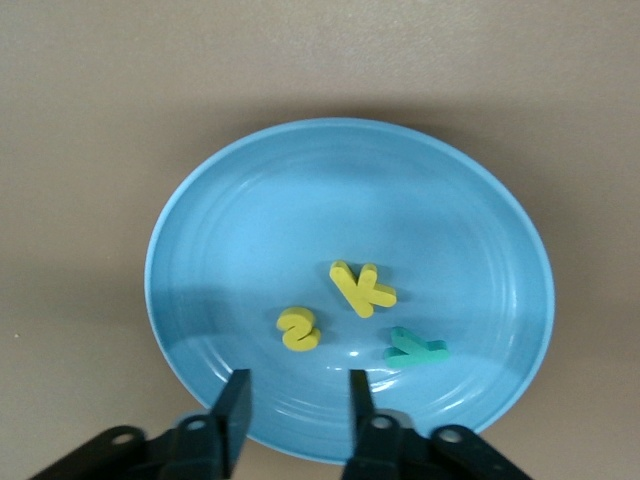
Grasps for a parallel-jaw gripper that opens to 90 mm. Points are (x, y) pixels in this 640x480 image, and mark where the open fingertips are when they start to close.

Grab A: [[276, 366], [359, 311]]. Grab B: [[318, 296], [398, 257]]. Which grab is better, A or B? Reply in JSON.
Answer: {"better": "B", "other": "finger_hits_object"}

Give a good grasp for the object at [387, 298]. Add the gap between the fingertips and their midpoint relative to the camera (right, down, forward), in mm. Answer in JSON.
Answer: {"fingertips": [[326, 300], [399, 262]], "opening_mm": 43, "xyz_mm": [20, 19, 196]}

